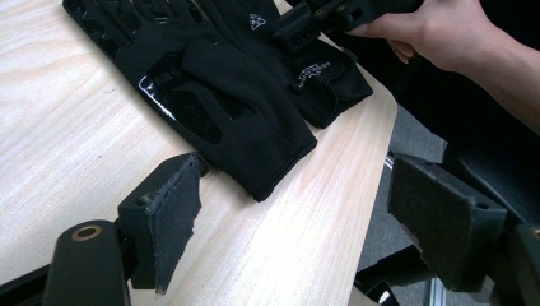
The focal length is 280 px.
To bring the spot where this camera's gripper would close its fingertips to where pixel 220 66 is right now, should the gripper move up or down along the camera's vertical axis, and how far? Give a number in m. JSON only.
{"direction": "up", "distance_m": 0.071}

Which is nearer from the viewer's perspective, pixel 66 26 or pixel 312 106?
pixel 66 26

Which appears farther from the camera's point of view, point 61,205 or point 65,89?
point 65,89

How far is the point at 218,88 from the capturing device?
0.662 feet

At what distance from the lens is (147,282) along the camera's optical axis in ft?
0.22

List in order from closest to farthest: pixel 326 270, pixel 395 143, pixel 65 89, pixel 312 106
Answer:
1. pixel 65 89
2. pixel 326 270
3. pixel 312 106
4. pixel 395 143

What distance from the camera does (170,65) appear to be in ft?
0.64

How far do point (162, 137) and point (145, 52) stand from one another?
0.195 feet

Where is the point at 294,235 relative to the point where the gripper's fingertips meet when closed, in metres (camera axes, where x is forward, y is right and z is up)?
(0.080, 0.007, -0.051)

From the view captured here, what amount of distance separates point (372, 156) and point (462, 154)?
9.1cm

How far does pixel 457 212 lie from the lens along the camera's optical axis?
0.07 m

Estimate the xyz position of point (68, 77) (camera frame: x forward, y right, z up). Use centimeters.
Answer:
(16.9, -12.4, 4.6)

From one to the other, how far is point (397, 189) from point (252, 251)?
109mm

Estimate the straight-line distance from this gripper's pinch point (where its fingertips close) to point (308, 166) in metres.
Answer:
0.12

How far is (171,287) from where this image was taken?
0.15 meters

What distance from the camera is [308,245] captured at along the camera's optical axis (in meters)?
0.19

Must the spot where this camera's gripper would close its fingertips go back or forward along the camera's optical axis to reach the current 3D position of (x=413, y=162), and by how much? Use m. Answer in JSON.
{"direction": "back", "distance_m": 0.025}

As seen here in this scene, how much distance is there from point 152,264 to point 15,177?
0.12 metres

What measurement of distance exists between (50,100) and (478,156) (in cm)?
35.7

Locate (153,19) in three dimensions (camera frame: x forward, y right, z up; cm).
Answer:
(20.0, -8.4, 9.7)

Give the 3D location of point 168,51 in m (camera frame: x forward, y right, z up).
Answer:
(0.196, -0.071, 0.072)

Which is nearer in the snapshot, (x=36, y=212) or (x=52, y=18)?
(x=36, y=212)

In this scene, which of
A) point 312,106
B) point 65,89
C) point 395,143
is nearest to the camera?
point 65,89

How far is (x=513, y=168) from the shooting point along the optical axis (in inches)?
11.08

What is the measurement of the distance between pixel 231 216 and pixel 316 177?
8.0 centimetres

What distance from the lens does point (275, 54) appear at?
0.820 ft

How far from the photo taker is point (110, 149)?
0.16m
